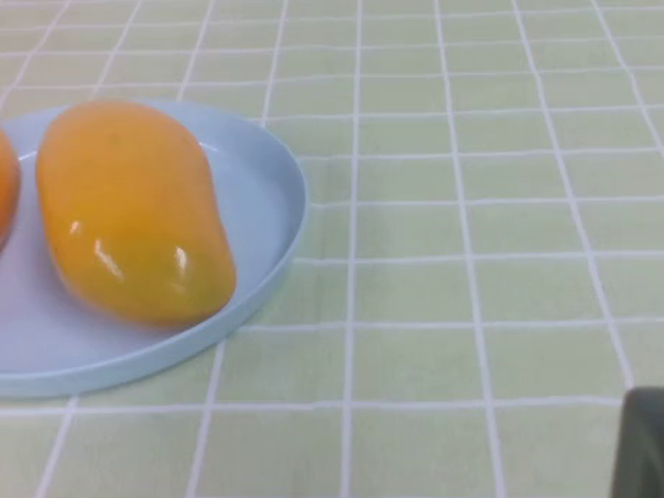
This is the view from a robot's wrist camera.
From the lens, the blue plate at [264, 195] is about 41.6 cm away.
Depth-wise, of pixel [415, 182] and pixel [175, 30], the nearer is pixel [415, 182].
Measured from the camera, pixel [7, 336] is 34.9 cm away.
